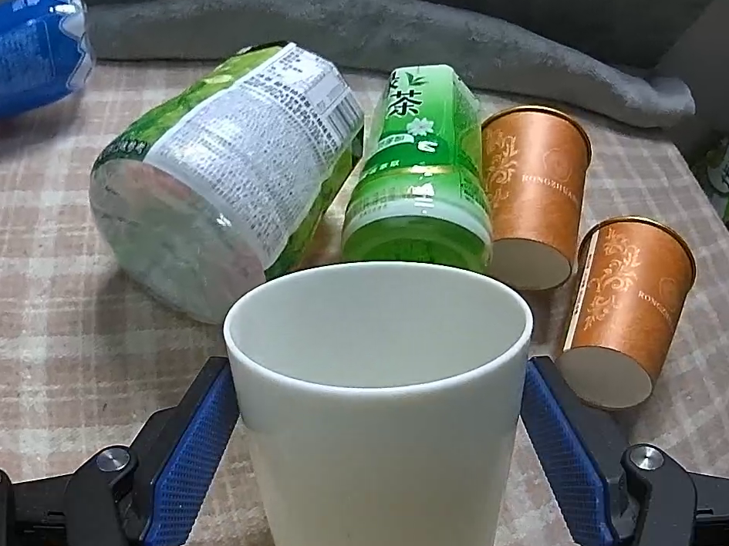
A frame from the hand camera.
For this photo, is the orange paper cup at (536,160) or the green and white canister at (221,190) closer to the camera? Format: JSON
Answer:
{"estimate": "green and white canister"}
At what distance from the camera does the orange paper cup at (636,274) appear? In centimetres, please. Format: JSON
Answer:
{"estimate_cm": 20.8}
